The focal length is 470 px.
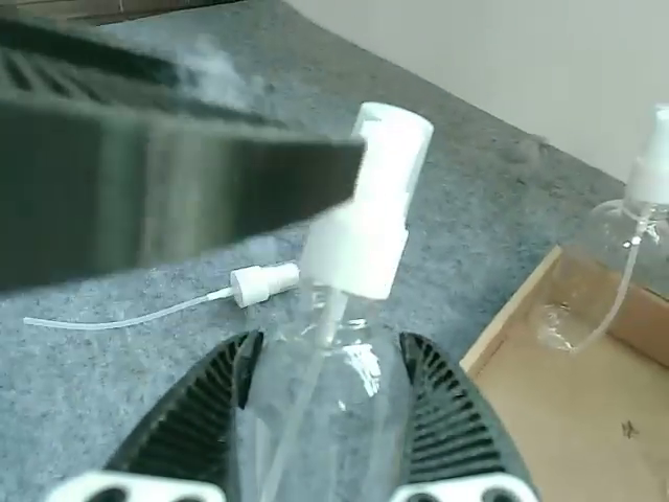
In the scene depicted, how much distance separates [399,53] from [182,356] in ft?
1.388

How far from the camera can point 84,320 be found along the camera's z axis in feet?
0.881

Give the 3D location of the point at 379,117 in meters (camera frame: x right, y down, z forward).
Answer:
(0.007, -0.027, 0.096)

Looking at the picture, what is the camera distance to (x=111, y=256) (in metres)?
0.052

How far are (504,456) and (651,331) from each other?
0.245 meters

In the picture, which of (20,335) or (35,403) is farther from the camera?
(20,335)

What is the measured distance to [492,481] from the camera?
0.245 ft

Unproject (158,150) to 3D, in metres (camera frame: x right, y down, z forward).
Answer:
(-0.020, -0.011, 0.052)

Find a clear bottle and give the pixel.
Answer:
(315,419)

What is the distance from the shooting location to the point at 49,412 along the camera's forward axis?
23.0 cm

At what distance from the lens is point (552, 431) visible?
0.246 meters

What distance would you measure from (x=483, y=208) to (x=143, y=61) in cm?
31.9

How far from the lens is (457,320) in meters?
0.292

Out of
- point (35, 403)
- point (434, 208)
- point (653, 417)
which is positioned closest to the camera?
point (35, 403)

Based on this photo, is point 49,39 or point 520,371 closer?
point 49,39

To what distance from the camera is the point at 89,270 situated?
0.050 meters

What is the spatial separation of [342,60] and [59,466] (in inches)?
18.48

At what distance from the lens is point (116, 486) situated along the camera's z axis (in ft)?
0.221
